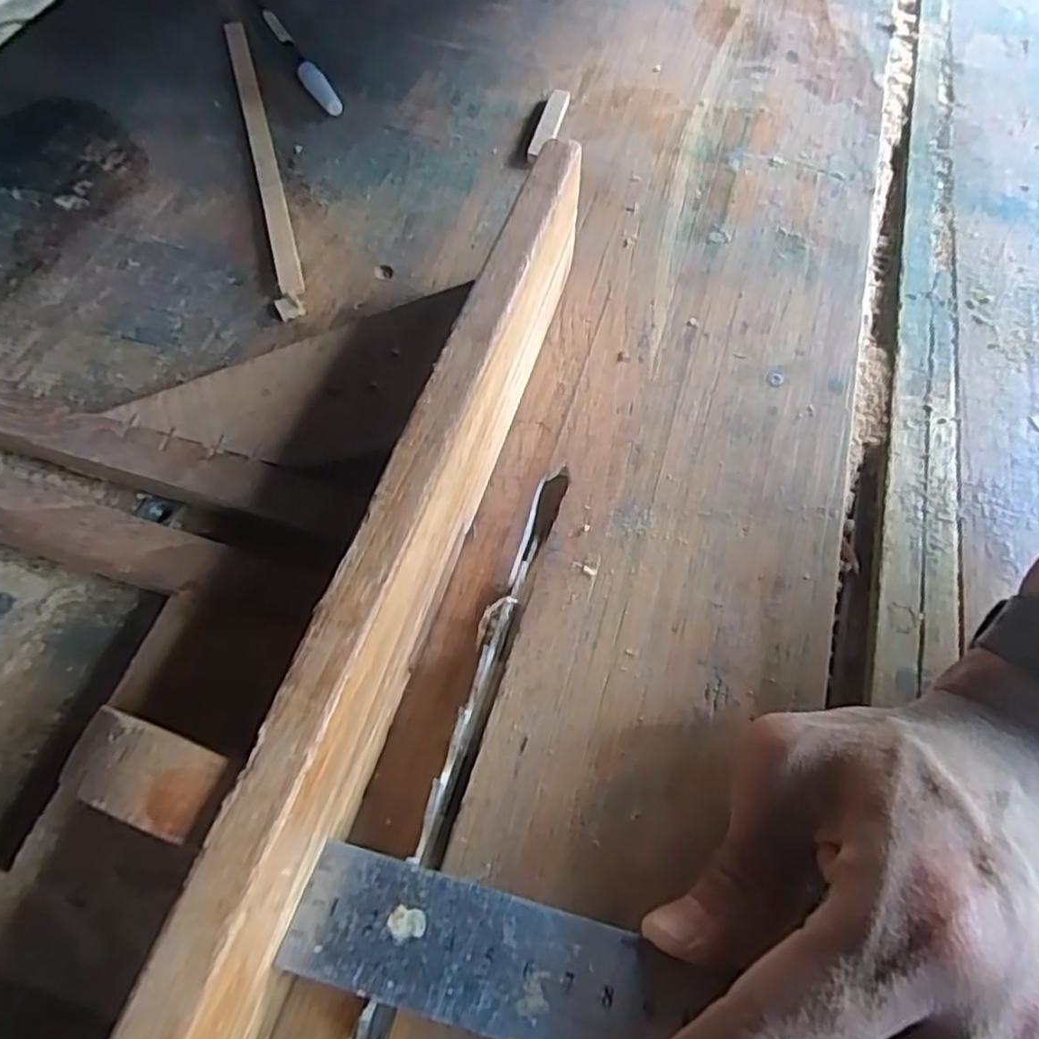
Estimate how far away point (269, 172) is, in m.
0.322
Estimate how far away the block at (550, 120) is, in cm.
35.0
